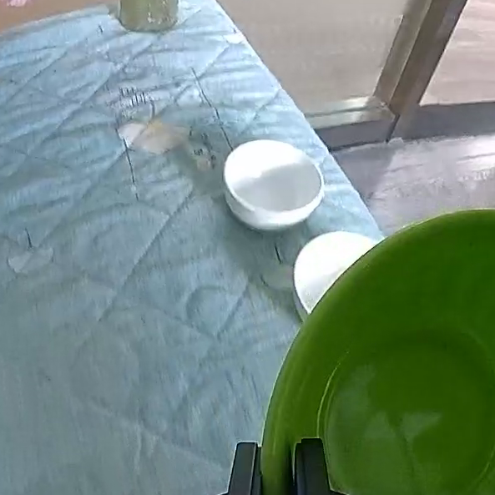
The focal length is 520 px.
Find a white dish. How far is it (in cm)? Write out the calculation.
Position in the image: (275, 188)
Edge pixels: (224, 185), (323, 185)
Apparent span = 323 - 224 = 99 px
True span: about 10.3 cm
Depth = focal length * true span / apparent span = 520 * 10.3 / 99 = 54.1 cm
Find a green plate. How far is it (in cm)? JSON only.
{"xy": [493, 471], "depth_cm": 16.3}
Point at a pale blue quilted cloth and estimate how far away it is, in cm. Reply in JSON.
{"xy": [67, 335], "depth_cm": 44.3}
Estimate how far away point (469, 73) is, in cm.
168.9
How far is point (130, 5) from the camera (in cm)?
64.5
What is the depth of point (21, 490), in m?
0.373
